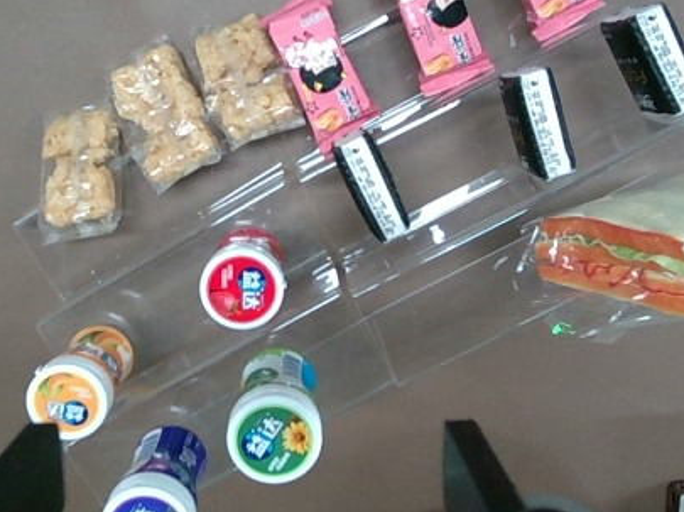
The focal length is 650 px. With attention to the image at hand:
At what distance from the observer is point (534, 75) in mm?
429

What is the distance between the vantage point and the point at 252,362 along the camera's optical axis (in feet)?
1.462

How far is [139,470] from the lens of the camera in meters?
0.406

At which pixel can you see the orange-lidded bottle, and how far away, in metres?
(75, 394), 0.432 metres

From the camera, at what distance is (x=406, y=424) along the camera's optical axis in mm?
639

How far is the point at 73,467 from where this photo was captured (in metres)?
0.625

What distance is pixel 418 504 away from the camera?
2.159 ft

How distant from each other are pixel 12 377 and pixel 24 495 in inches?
21.69

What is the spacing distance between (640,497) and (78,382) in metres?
0.544

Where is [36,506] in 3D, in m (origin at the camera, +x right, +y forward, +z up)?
(-0.060, 0.127, -0.049)

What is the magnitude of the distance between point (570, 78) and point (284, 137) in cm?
25.4

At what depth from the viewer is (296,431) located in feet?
1.248

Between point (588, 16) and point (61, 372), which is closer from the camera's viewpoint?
point (61, 372)

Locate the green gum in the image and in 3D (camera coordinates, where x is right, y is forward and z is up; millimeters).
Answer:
(274, 430), at (-39, 379, -99)

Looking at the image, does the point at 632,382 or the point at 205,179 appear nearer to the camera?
the point at 205,179

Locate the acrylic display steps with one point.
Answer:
(309,305)

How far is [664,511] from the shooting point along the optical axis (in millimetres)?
674

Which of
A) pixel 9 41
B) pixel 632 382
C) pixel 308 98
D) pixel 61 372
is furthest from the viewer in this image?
pixel 632 382

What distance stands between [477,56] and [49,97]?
368mm

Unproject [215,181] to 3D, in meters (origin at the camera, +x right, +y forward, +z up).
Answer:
(-0.113, 0.572, 0.067)
